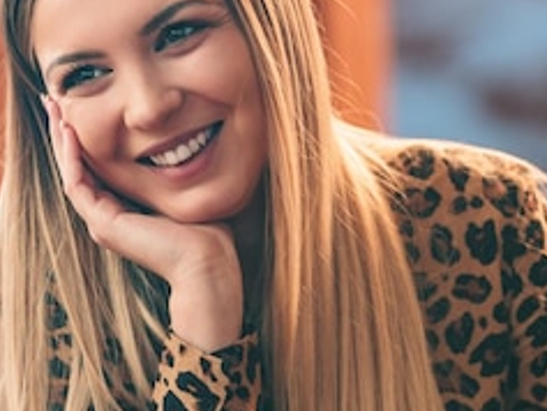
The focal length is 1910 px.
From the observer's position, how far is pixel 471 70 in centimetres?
466

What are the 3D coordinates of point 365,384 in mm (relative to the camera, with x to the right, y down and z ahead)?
(64, 124, 1329)

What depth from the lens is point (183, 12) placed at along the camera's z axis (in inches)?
50.0

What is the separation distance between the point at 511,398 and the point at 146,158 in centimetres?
34

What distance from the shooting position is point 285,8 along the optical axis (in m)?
1.31

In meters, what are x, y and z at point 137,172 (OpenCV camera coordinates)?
(-0.09, -0.02, 1.31)

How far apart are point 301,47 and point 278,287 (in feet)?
0.55

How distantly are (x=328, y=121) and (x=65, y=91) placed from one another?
0.19m

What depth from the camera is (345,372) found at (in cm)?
133

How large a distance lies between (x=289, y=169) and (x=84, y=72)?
154mm

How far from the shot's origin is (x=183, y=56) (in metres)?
1.27

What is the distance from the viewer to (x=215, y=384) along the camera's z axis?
128 centimetres

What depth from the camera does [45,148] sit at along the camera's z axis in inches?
52.9

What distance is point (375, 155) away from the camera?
1.43m

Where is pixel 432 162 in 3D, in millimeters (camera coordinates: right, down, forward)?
(120, -32, 1455)

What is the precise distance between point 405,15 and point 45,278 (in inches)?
134

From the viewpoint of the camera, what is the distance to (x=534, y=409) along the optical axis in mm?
1406

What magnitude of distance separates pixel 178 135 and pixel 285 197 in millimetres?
85
